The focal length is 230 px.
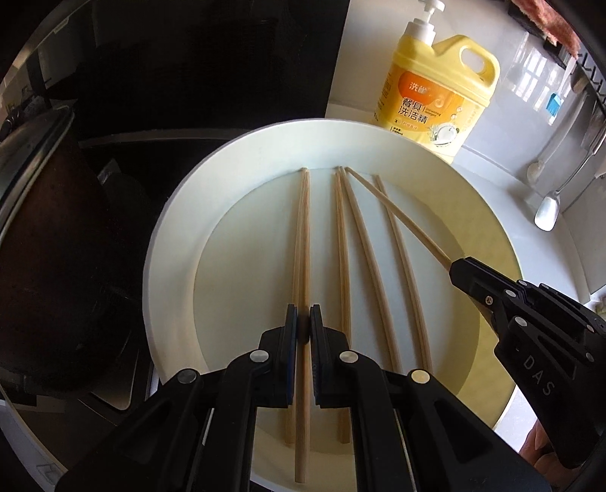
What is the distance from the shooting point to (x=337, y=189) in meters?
0.218

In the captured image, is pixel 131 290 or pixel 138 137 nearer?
pixel 131 290

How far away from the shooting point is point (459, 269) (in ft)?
0.392

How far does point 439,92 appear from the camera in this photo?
18.4cm

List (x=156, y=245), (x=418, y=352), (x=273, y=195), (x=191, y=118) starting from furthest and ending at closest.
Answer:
1. (x=191, y=118)
2. (x=273, y=195)
3. (x=418, y=352)
4. (x=156, y=245)

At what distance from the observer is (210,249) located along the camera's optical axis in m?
0.173

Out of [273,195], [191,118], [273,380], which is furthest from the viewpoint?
[191,118]

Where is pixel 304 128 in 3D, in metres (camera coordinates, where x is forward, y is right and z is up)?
(0.187, 0.001, 0.111)

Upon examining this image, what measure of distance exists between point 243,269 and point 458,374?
7.95 inches

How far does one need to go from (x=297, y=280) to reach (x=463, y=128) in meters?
0.287

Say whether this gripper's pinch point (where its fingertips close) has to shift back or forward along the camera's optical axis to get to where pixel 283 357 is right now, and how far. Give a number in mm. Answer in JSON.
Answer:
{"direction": "back", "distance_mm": 50}

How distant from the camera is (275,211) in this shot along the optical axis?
198mm

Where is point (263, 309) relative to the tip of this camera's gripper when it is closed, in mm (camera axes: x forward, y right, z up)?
(27, -28, -4)

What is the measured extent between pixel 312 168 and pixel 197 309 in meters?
0.171

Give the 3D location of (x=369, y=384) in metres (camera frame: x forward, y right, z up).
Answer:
(0.062, 0.021, -0.041)

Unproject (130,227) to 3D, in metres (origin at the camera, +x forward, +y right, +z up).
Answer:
(0.147, -0.138, 0.020)

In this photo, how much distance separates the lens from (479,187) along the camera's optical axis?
0.322 meters

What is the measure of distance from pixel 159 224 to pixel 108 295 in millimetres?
64

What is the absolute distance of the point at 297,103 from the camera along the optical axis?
243 mm

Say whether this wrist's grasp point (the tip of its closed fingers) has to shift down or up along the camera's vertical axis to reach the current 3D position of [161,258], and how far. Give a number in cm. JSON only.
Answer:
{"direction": "up", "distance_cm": 3.2}

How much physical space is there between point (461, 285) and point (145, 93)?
420mm

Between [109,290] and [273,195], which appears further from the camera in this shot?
[273,195]

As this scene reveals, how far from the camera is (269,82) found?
0.717 feet

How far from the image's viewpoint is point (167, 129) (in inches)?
10.85

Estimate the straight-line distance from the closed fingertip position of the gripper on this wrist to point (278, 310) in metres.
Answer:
0.033

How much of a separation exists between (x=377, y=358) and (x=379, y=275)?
2.57 inches
